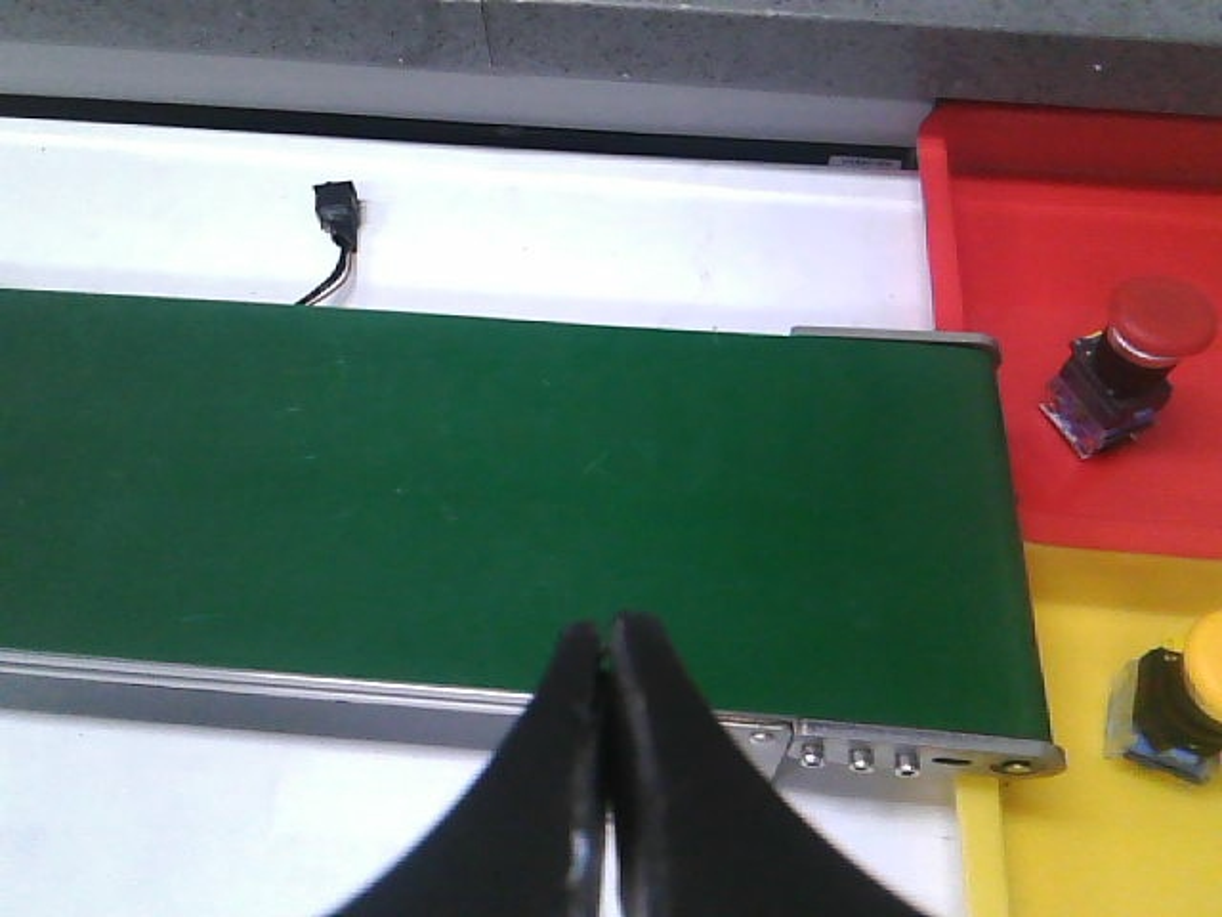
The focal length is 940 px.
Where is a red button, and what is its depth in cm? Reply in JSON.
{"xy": [1165, 316], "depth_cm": 35.2}
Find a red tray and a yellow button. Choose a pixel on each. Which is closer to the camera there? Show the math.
Red tray: at (1054, 205), depth: about 48.8 cm
Yellow button: at (1203, 648), depth: about 28.8 cm
Depths: 28.8 < 48.8
Answer: yellow button
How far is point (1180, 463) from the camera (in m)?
0.405
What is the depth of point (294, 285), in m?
0.471
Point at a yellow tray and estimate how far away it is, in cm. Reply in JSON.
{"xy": [1110, 839], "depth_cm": 32.6}
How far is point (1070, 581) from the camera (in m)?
0.365
